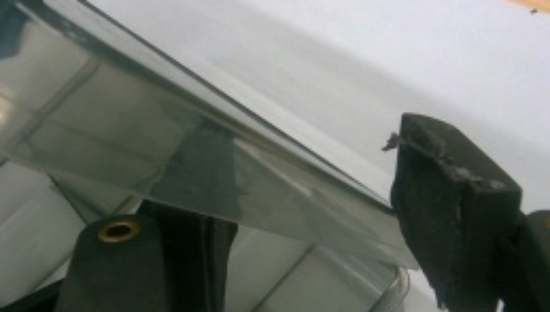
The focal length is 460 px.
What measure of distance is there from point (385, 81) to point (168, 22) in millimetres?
168

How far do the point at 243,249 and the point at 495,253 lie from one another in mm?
143

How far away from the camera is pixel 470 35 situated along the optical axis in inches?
9.35

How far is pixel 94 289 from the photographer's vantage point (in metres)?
0.062

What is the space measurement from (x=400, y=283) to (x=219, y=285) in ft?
0.258

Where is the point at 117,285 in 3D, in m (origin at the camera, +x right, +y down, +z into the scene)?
(-0.021, 0.018, 0.063)

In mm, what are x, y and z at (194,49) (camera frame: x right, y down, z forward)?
(-52, -69, 301)

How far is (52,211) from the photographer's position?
0.710 ft

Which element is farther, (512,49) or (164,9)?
(164,9)

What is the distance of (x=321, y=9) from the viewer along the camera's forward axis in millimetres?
285

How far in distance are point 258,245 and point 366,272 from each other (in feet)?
0.164

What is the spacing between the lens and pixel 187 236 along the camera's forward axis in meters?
0.079

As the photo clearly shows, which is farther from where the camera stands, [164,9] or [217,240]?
[164,9]

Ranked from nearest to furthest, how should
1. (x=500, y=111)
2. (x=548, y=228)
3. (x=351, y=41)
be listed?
(x=548, y=228) → (x=500, y=111) → (x=351, y=41)

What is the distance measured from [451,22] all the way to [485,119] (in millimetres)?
67

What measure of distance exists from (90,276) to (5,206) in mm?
212

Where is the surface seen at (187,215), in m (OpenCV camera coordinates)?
(-0.015, 0.010, 0.078)

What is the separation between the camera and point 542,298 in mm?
64

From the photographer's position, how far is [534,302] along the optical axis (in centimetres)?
6.8

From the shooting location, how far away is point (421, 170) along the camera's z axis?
9.1 centimetres

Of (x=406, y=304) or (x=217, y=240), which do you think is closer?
(x=217, y=240)

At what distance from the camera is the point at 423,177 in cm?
9.0

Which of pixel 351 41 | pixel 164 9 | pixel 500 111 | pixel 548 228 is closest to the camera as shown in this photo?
pixel 548 228
